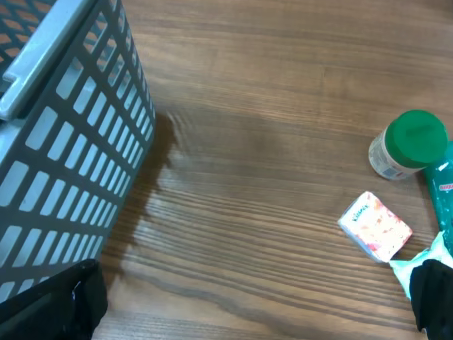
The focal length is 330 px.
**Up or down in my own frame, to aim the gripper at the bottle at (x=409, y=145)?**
down

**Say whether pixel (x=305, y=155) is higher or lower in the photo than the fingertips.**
higher

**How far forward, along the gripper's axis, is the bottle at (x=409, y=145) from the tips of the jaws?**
~268 millimeters

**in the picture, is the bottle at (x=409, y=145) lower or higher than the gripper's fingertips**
higher

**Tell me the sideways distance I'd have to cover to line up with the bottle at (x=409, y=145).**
right by 167 millimeters

